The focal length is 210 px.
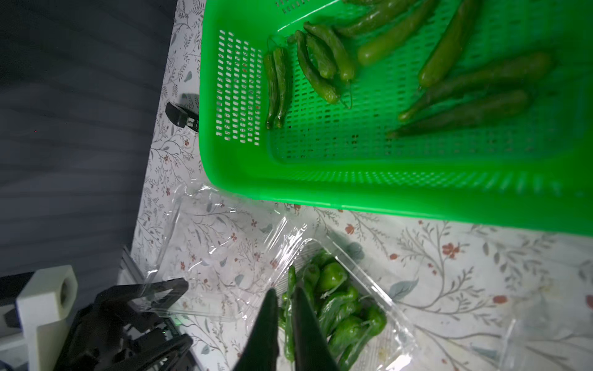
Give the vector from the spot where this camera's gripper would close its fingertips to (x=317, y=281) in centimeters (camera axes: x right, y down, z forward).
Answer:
(3.5, 6.0, 15.2)

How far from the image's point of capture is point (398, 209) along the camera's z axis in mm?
138

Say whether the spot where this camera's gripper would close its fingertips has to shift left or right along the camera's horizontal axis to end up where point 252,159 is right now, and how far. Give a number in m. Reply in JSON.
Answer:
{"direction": "left", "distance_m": 0.050}

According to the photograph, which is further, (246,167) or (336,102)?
(246,167)

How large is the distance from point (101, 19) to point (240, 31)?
0.365 metres

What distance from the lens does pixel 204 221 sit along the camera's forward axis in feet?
1.353

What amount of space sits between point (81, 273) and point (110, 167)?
282 mm

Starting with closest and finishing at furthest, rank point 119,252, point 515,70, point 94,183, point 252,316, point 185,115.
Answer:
point 515,70 → point 252,316 → point 185,115 → point 94,183 → point 119,252

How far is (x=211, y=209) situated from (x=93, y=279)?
47.3 cm

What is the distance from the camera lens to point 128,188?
1.847 ft

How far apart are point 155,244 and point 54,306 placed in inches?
15.80

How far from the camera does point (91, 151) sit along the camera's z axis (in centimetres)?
48.1

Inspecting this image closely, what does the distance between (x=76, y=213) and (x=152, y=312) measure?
426 millimetres

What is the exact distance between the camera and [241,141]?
11.44 inches

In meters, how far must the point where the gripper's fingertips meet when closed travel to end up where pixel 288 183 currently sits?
0.115

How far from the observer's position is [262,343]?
6.4 cm

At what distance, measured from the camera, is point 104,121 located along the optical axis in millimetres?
480

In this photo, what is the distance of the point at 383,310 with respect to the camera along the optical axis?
23.0 centimetres

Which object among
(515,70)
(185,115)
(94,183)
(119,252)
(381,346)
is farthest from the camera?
(119,252)

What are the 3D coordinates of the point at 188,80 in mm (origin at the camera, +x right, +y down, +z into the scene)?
(-214, -205, 451)

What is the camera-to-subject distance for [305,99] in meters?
0.287

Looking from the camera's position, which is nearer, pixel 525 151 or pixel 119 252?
pixel 525 151

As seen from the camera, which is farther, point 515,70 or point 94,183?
point 94,183

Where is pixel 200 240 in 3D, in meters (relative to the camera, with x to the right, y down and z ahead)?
(-0.175, 0.111, 0.419)

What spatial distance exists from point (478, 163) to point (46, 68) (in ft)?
2.246

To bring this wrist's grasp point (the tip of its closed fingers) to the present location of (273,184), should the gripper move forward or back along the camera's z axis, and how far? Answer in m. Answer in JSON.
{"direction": "forward", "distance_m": 0.113}

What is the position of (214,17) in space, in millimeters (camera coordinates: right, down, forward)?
(-91, -192, 260)
